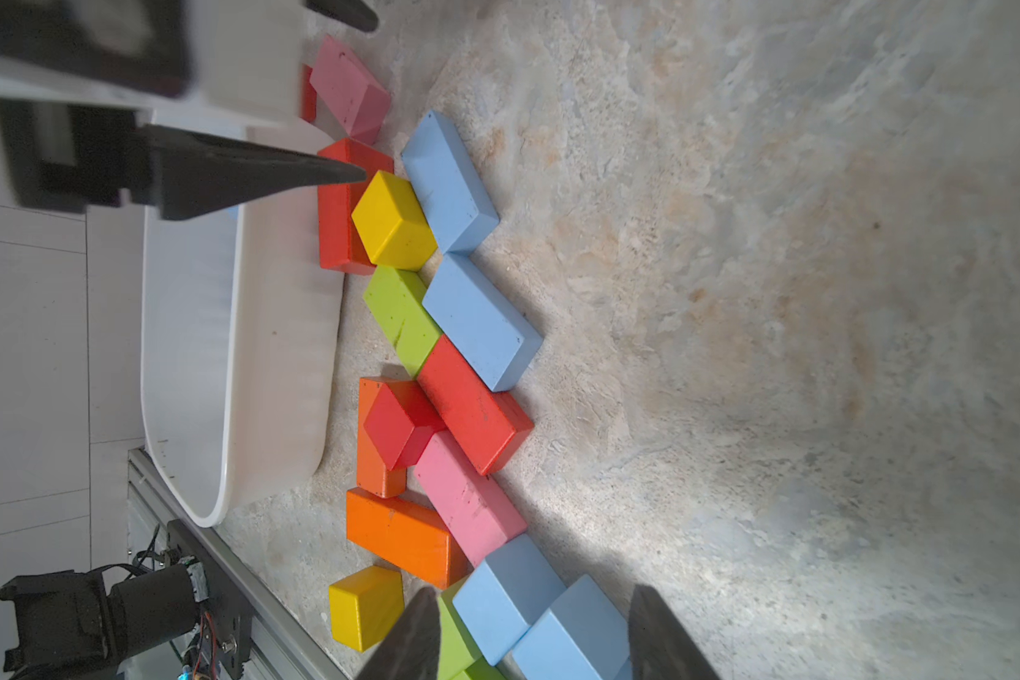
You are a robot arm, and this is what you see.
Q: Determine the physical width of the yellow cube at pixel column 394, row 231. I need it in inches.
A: That'd be about 1.3 in.
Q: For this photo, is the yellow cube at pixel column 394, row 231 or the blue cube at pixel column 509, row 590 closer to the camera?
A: Should be the blue cube.
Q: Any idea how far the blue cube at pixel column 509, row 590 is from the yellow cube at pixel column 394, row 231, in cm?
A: I'd say 15.7 cm.
